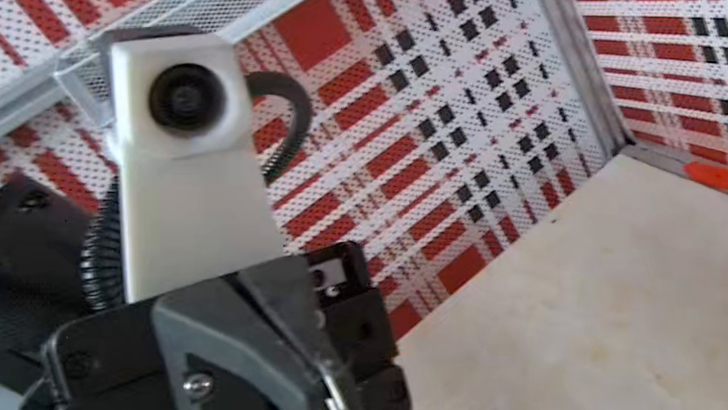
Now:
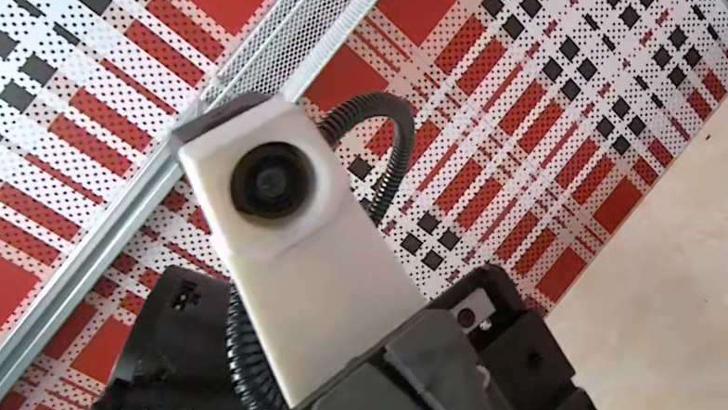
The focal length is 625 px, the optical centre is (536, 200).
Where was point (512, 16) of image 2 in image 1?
[400, 70]
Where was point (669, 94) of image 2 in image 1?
[525, 178]
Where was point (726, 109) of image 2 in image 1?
[572, 202]
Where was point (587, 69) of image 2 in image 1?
[458, 136]
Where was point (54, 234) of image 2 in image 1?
out of view
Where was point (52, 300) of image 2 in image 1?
out of view
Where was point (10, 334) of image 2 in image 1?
out of view
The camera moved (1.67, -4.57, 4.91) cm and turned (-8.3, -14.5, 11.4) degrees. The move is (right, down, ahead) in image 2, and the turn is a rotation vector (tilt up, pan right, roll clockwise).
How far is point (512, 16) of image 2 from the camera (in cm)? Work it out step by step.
In image 1: (400, 70)
Lens distortion: small, but non-square pixels can throw off triangulation
Depth by eye ≈ 71.3 cm
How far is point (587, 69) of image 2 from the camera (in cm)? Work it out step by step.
In image 1: (458, 136)
Lens distortion: small, but non-square pixels can throw off triangulation
Depth by eye ≈ 76.2 cm
